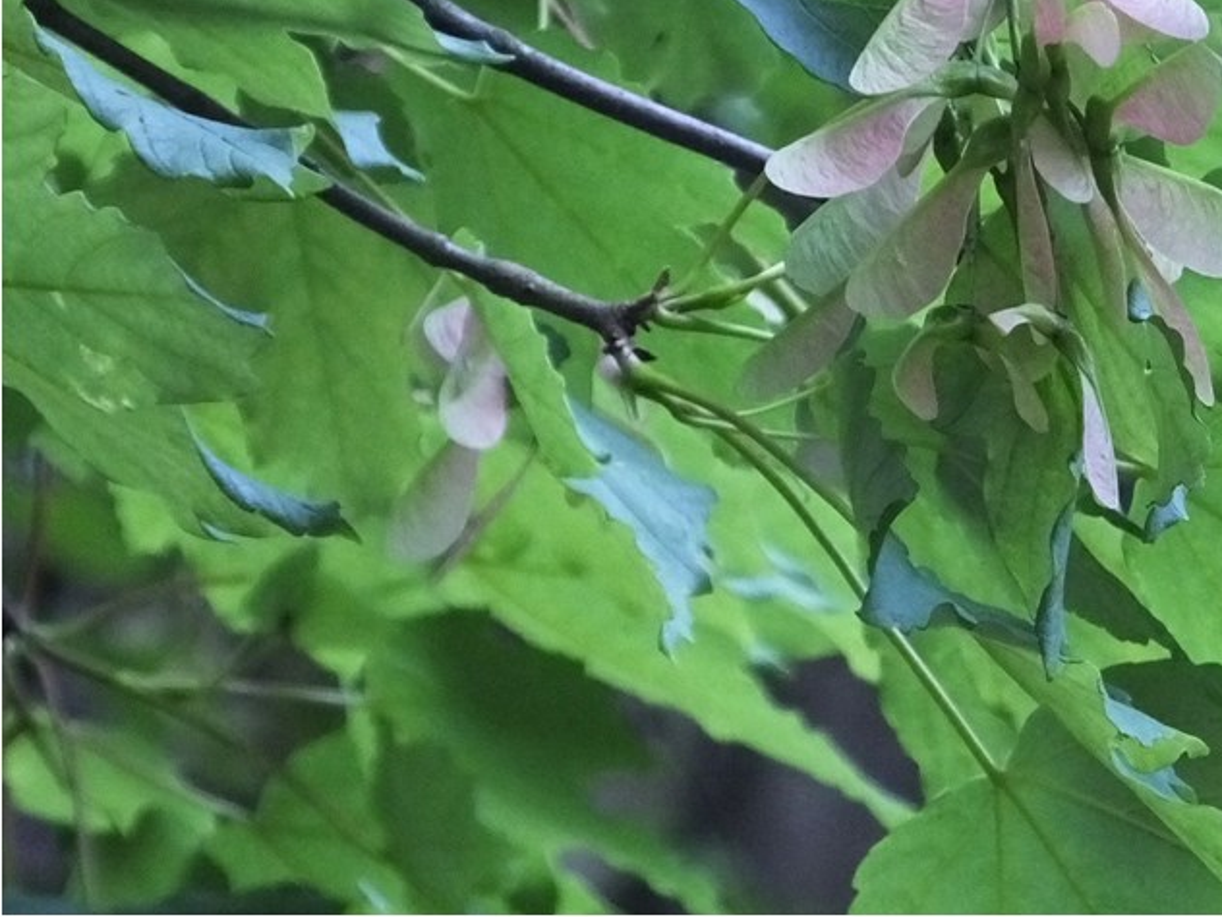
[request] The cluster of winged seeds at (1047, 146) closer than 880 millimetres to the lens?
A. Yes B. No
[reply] A. Yes
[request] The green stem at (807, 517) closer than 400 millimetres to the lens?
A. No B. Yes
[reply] A. No
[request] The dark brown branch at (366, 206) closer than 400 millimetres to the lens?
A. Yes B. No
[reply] B. No
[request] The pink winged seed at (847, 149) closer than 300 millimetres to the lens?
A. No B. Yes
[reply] A. No
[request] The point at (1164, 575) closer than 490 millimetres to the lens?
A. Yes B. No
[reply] B. No
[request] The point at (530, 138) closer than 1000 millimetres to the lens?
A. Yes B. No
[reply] A. Yes
